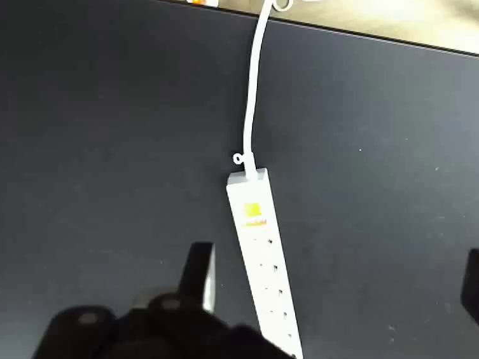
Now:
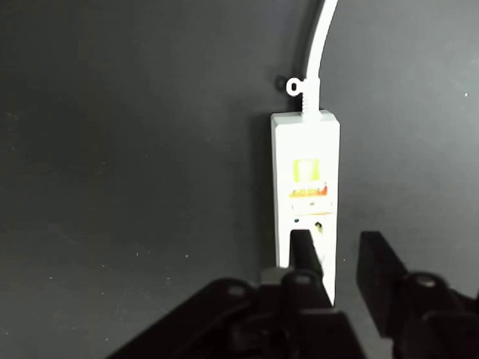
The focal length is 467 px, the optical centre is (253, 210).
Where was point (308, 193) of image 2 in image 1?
[255, 223]
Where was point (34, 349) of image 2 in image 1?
hidden
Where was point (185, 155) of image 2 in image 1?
[181, 201]
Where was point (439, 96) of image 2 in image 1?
[341, 152]
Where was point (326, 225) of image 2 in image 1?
[274, 241]
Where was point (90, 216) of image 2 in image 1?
[129, 240]
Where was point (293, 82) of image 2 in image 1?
[237, 156]
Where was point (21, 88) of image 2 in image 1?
[80, 169]
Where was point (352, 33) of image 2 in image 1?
[273, 120]
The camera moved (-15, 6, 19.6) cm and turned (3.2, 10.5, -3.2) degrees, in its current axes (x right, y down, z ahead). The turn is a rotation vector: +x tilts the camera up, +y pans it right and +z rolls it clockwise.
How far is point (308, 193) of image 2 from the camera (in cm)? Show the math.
Same point in image 1: (255, 223)
Lens distortion: small
Without the rotation = (255, 223) rotated by (-3.2, -10.5, 3.2) degrees = (167, 247)
Shift in x = 167 - 308 = -141 px
Pixels from centre = 167 - 253 = -86 px
Depth = (focal length · move right - pixels from centre · move ahead) / shift = (467 · (-15) - (-86) · 19.6) / (-141) = (-7005 - (-1685.6)) / (-141) = -5319.4 / (-141) = 37.7 cm
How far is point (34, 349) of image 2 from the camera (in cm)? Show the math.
Same point in image 1: hidden, so can't triangulate
Depth by eye ≈ 47.7 cm
